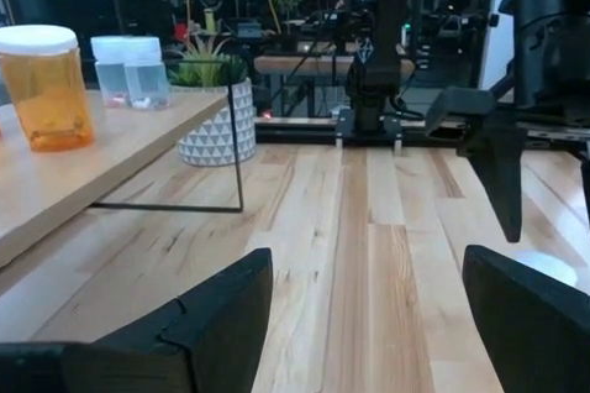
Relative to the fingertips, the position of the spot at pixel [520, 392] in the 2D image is lower.
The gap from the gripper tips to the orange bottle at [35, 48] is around 25cm.
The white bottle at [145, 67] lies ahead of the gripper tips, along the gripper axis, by 27cm.
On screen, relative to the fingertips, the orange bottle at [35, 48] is higher.
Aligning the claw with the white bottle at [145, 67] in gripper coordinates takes 18cm to the left and 4cm up.
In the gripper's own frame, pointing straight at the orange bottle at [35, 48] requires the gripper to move up.
